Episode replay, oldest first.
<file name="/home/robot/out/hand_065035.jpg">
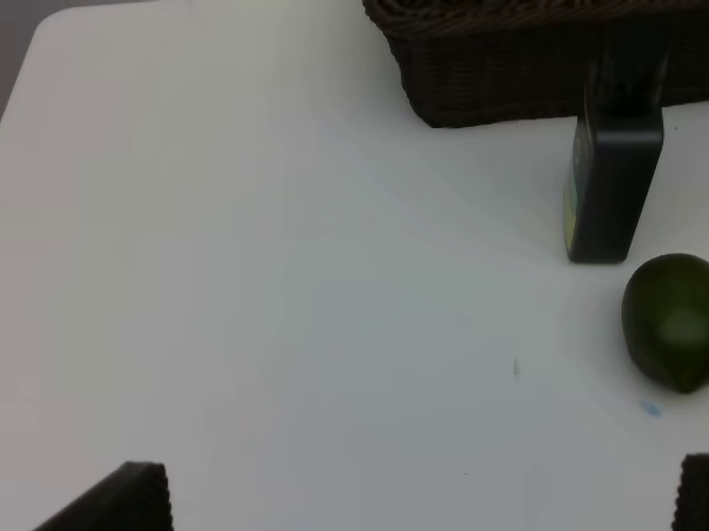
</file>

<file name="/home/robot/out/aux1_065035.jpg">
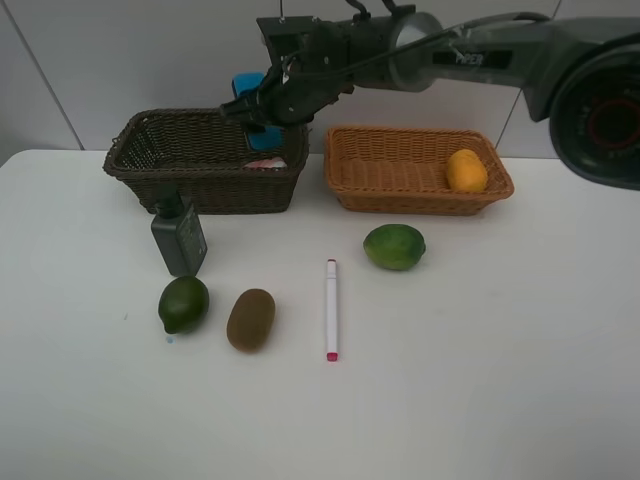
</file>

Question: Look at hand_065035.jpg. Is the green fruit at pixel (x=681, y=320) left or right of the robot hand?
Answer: The lateral correction needed for the green fruit at pixel (x=681, y=320) is to the right.

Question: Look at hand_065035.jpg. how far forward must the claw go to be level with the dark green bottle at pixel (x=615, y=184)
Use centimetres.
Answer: The forward distance from the fingertips along the approach axis to the dark green bottle at pixel (x=615, y=184) is 27.8 centimetres.

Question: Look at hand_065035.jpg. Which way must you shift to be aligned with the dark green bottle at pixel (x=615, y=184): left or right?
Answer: Relative to the end effector, the dark green bottle at pixel (x=615, y=184) falls on the right.

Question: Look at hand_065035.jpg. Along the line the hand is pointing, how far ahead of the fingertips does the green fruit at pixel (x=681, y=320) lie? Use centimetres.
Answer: For the fingertips to be even with the green fruit at pixel (x=681, y=320), the arm must advance 23.2 centimetres.

